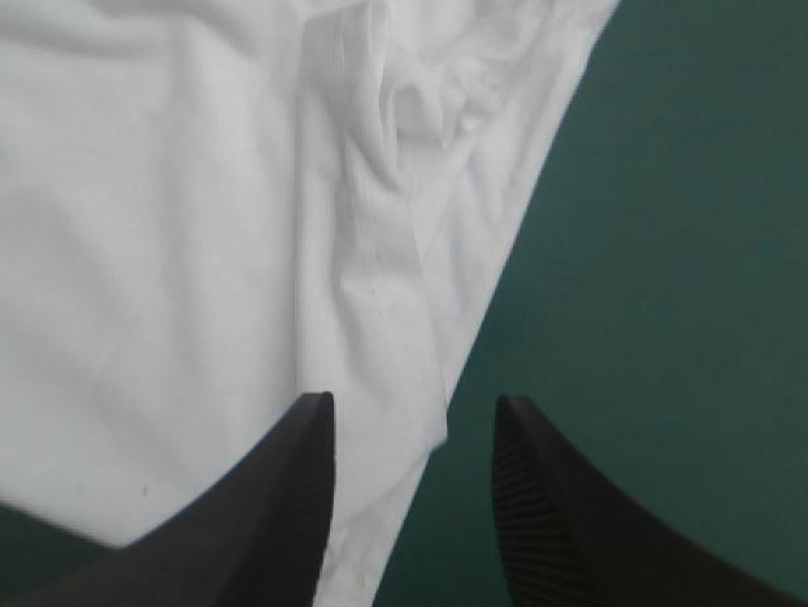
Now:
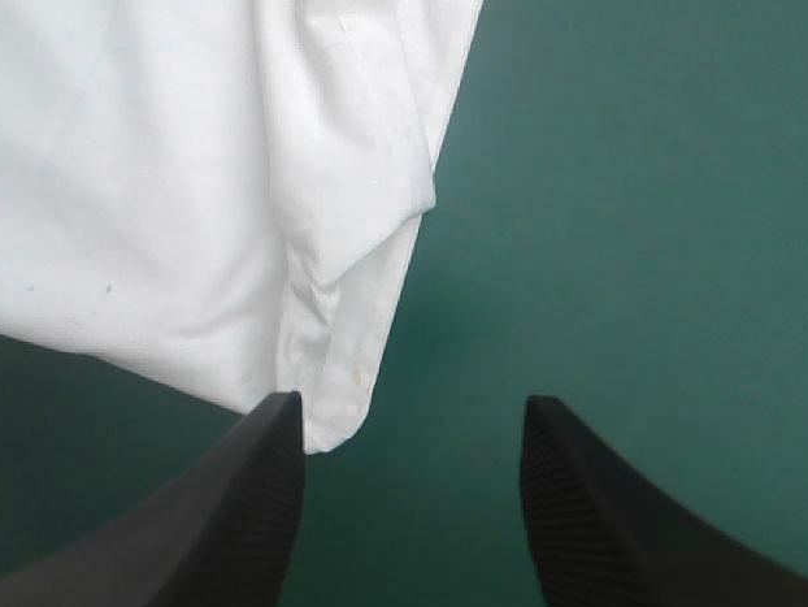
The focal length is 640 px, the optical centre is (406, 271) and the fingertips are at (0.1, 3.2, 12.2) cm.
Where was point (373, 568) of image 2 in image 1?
out of view
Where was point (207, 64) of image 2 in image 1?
[249, 302]
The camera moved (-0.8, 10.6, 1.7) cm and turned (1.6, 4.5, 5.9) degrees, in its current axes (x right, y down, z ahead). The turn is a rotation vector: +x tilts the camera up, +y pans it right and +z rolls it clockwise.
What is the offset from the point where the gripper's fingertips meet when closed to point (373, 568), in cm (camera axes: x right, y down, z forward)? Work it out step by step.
Match in image 1: out of view, so can't triangulate
Depth: about 25.9 cm
Right of the camera = (x - centre x) * depth / focal length = (373 - 406) * 25.9 / 640 = -1.3 cm
Down from the camera = (y - centre y) * depth / focal length = (568 - 271) * 25.9 / 640 = 12.0 cm
Offset = (right, down, depth) - fingertips = (-1.3, 12.0, 25.9) - (0.1, 3.2, 12.2) = (-1.4, 8.8, 13.7) cm
Between the fingers? no
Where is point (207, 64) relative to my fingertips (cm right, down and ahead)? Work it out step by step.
Match in image 1: (249, 302)
Lens distortion: small
With the camera's turn undone = (249, 302) rotated by (-1.6, -4.5, -5.9) degrees = (199, 340)
Shift in y = 340 - 64 = 276 px
Pixels from centre = 340 - 271 = 69 px
Depth = (focal length * move down - pixels from centre * move ahead) / shift = (640 * 10.6 - 69 * 1.7) / 276 = (6784 - 117.3) / 276 = 6666.7 / 276 = 24.2 cm
Right of the camera = (x - centre x) * depth / focal length = (207 - 406) * 24.2 / 640 = -7.5 cm
Down from the camera = (y - centre y) * depth / focal length = (64 - 271) * 24.2 / 640 = -7.8 cm
Offset = (right, down, depth) - fingertips = (-7.5, -7.8, 24.2) - (0.1, 3.2, 12.2) = (-7.6, -11.0, 12.0) cm
Between the fingers? no
